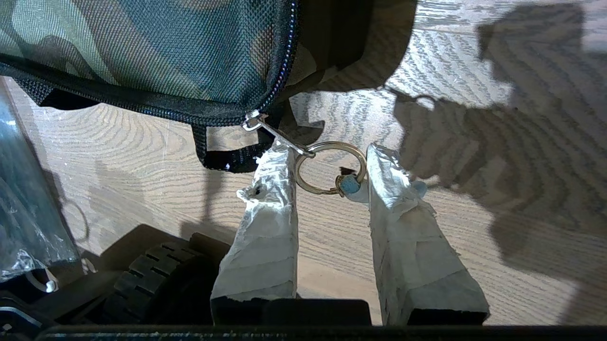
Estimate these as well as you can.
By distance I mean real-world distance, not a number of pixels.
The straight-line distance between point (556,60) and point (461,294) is 225mm.
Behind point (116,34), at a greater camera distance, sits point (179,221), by 300mm.
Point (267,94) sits 138mm from the camera.
